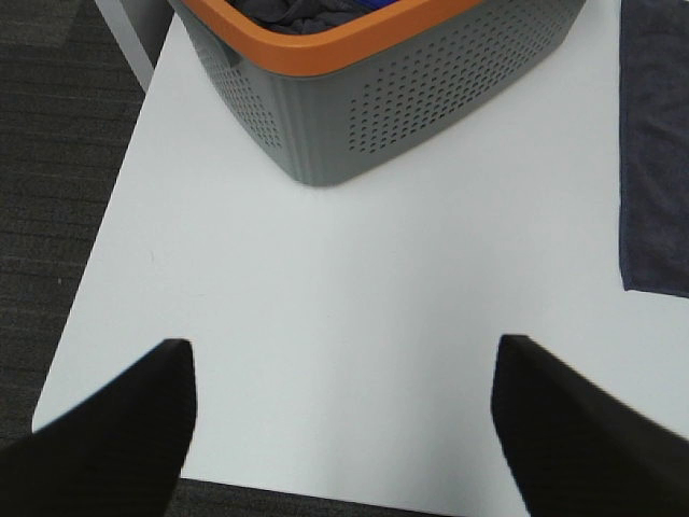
<question>For a straight-on approach to the basket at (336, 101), what lateral and vertical repositioning does the gripper need first in inches? Round it.</question>
<answer>left: 0; up: 1</answer>
<question>Quick check: fingertips to the basket, along the approach axis, how far in inches? Round it. Digits only.</question>
<answer>11</answer>
